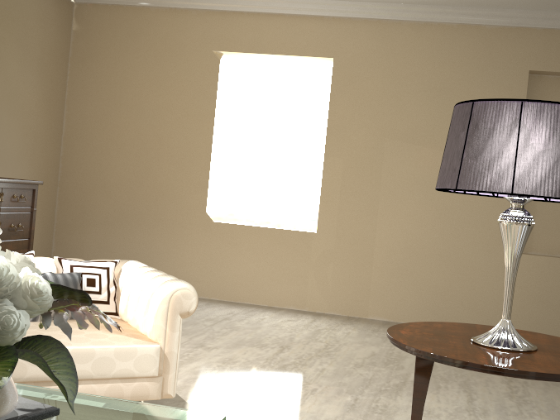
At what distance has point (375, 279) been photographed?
5.51m

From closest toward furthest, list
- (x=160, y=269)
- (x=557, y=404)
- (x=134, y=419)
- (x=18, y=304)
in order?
1. (x=18, y=304)
2. (x=557, y=404)
3. (x=160, y=269)
4. (x=134, y=419)

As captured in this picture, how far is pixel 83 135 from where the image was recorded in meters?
6.00

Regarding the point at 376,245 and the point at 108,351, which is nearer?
the point at 108,351

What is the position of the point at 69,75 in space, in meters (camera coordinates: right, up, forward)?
(-1.71, 1.09, 6.02)

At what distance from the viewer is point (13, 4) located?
521 cm

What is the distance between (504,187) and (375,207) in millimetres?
3618

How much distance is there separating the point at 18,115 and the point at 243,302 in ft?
7.11

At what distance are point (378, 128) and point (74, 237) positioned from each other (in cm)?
260

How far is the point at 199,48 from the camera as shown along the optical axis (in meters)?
5.79

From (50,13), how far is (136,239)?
6.10ft

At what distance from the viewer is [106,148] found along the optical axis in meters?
5.96

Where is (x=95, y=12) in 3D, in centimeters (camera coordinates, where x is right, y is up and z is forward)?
(-149, 159, 597)

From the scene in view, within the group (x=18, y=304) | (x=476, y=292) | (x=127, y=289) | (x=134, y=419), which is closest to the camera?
(x=18, y=304)

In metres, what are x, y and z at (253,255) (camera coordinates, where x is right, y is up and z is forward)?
(-0.20, -0.36, 5.70)

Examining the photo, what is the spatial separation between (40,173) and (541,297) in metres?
3.90

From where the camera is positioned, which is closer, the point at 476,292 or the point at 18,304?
the point at 18,304

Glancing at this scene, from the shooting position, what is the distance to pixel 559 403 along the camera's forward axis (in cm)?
348

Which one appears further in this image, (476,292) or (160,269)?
(160,269)

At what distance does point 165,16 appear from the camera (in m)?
5.85

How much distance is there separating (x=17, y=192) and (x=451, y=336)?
3360mm

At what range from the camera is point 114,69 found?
5.94 meters

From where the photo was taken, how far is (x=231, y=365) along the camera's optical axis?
367 centimetres
